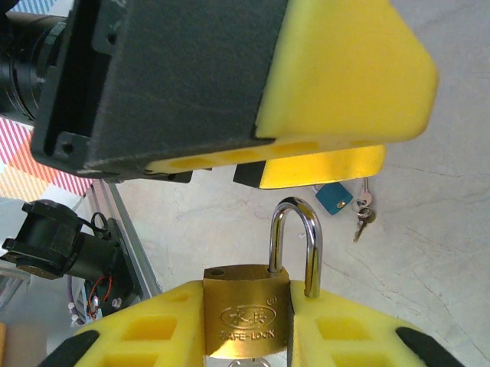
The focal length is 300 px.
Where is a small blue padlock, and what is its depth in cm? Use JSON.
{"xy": [332, 195], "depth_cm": 26.3}
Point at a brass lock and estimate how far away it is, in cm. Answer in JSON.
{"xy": [247, 297], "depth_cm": 8.1}
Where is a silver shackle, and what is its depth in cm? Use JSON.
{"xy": [289, 204], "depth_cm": 8.6}
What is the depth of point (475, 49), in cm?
25.2
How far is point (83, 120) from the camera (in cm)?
7.4
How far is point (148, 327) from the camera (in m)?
0.071
